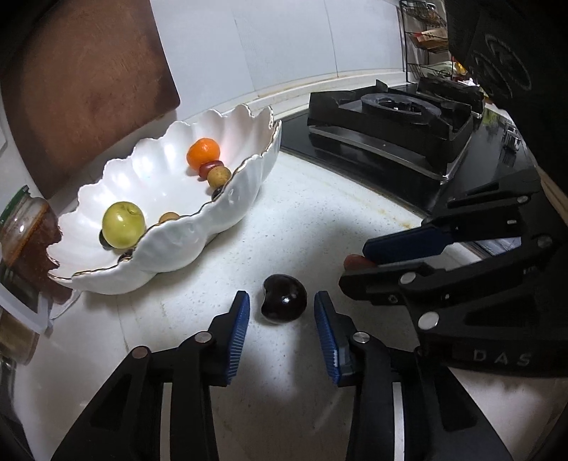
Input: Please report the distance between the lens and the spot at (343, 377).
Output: 6.2 centimetres.
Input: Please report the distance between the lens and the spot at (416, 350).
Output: 6.2 centimetres.
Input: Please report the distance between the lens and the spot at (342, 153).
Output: 23.7 centimetres.
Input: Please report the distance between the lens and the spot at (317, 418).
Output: 8.5 centimetres.
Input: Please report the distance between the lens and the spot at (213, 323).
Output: 8.9 centimetres.
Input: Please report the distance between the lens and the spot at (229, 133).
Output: 25.9 centimetres.
